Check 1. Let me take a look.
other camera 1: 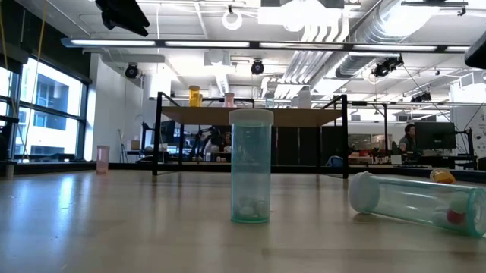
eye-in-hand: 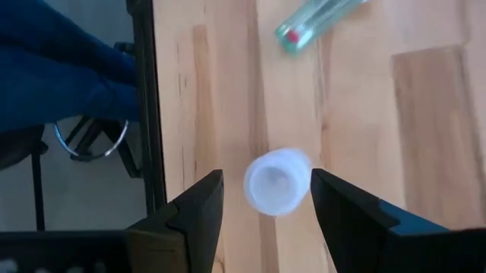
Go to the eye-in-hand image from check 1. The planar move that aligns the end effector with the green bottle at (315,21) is 0.035m to the right and 0.071m up.
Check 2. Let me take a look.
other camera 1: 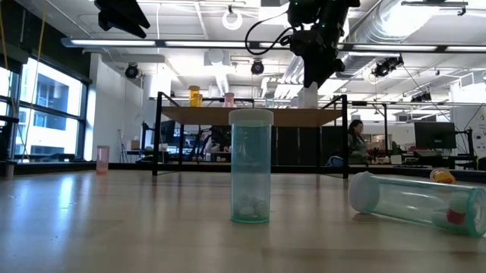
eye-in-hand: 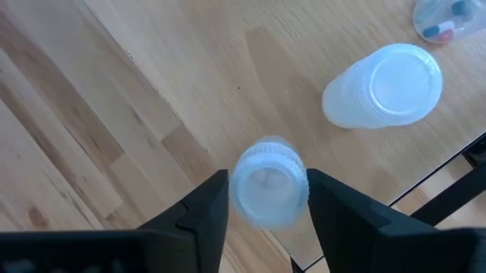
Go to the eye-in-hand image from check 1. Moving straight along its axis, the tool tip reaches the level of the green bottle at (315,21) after 0.088m.
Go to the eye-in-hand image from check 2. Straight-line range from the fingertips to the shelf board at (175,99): 0.088m.
